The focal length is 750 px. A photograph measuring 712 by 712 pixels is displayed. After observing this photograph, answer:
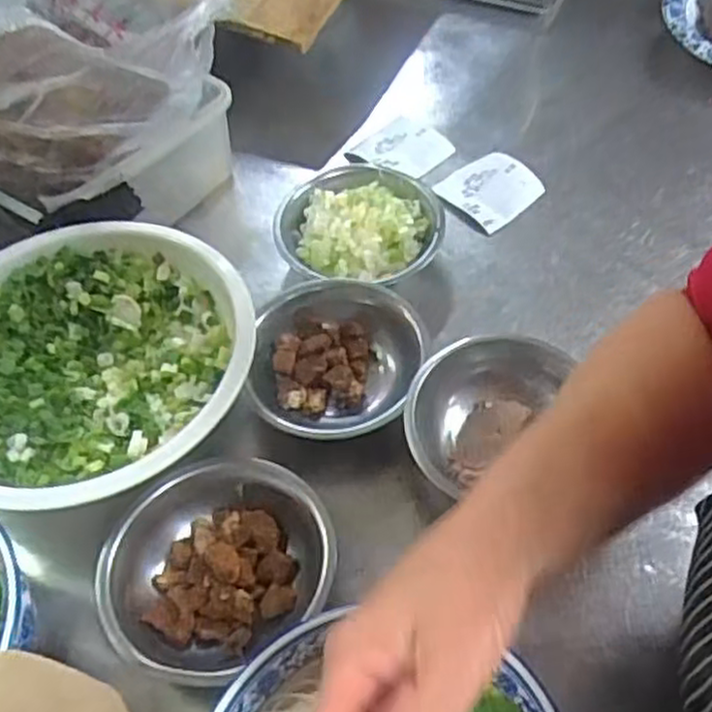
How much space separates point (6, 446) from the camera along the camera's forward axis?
0.477 metres

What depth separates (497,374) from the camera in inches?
20.28

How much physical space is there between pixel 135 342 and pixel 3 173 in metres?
0.157

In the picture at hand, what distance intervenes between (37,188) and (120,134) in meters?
0.072

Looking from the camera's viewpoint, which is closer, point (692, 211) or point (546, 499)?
point (546, 499)

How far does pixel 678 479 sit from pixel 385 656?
7.28 inches

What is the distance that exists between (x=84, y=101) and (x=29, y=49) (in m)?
0.053

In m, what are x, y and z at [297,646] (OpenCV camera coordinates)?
(-0.028, 0.142, 0.373)

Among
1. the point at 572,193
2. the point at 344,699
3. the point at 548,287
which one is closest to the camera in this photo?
the point at 344,699

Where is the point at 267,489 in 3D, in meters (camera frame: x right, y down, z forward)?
(-0.055, 0.085, 0.488)

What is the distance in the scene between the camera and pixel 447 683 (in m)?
0.253

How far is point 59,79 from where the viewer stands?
0.572m

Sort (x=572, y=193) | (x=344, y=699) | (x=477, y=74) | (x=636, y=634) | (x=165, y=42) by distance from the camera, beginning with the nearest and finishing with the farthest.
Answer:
(x=344, y=699) → (x=636, y=634) → (x=165, y=42) → (x=572, y=193) → (x=477, y=74)

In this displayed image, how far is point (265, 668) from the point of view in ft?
1.207

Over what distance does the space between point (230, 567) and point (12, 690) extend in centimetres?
11.8

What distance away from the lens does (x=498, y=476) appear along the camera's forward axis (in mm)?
306

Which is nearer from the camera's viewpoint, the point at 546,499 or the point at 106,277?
the point at 546,499

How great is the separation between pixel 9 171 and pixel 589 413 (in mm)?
457

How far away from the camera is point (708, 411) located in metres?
0.363

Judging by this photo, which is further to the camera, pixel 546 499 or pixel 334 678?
pixel 546 499

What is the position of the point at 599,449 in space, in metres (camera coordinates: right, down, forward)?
(0.110, 0.042, 0.329)

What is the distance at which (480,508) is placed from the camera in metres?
0.294

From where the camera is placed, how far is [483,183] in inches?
25.80
